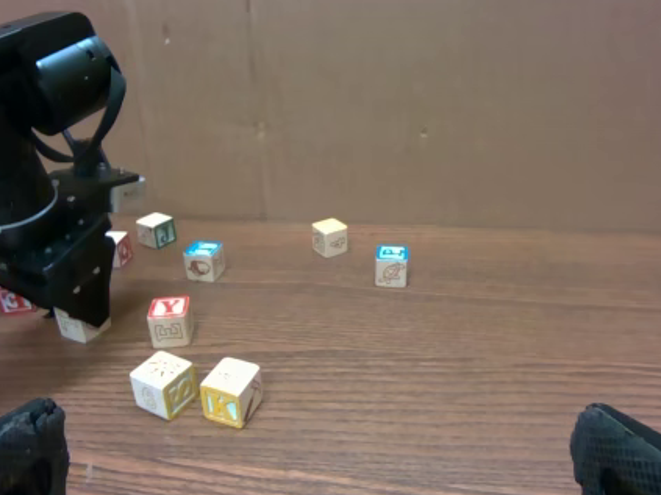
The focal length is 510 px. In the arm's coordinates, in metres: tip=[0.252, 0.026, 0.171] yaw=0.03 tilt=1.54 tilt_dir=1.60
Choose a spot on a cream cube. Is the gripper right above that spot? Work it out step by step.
Cream cube: pixel (164, 377)
Where the gripper would land: below the picture
Gap right in the picture ≈ -0.115 m
Gap up in the picture ≈ 0.190 m
Picture right, in the arm's axes = (cos(yaw), sin(yaw)) = (cos(0.03), sin(0.03)) = (1.000, 0.030)
Picture up, in the arm's axes = (-sin(yaw), cos(yaw)) = (-0.030, 1.000)
Move = gap right * picture right + gap up * picture up = -0.115 * (1.000, 0.030) + 0.190 * (-0.030, 1.000) = (-0.121, 0.187) m
New position = tip + move = (0.252, 0.026) + (-0.121, 0.187) = (0.131, 0.213) m
Distance to move = sqrt((-0.121)^2 + 0.187^2) = 0.223 m
Lined up (within 0.02 m)? 0.223 >= 0.02, so no
